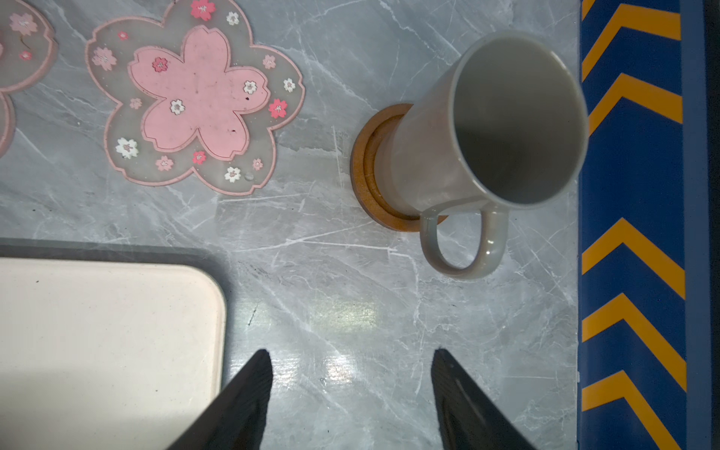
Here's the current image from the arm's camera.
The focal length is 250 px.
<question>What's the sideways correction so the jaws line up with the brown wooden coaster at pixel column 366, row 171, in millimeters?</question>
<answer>15 to the right</answer>
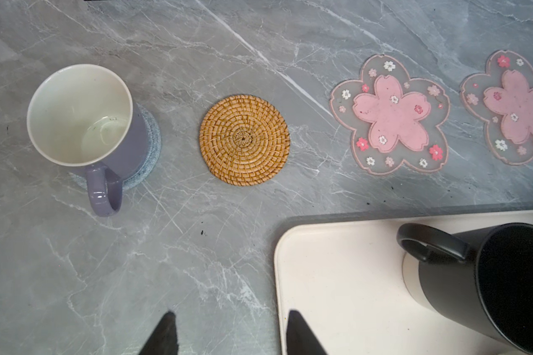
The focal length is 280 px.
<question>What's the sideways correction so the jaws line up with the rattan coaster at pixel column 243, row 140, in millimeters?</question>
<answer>17 to the right</answer>
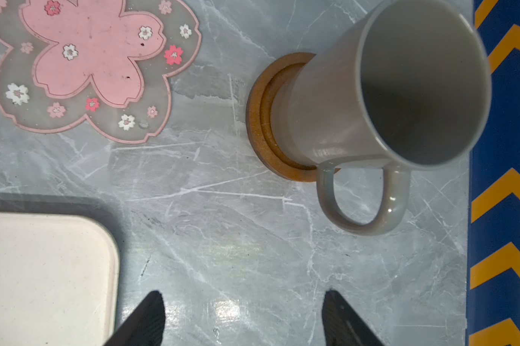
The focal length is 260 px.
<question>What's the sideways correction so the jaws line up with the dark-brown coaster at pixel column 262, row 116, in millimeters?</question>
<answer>19 to the right</answer>
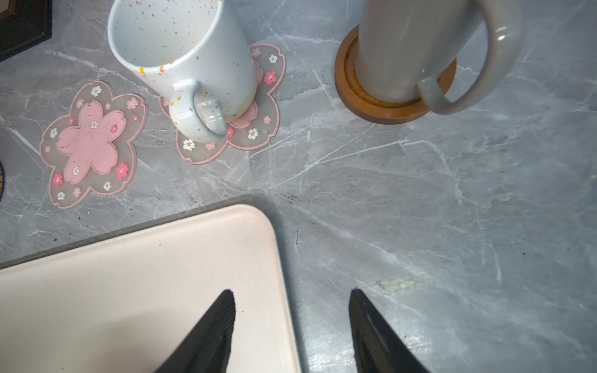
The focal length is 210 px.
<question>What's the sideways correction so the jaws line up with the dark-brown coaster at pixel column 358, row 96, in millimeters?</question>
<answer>67 to the right</answer>
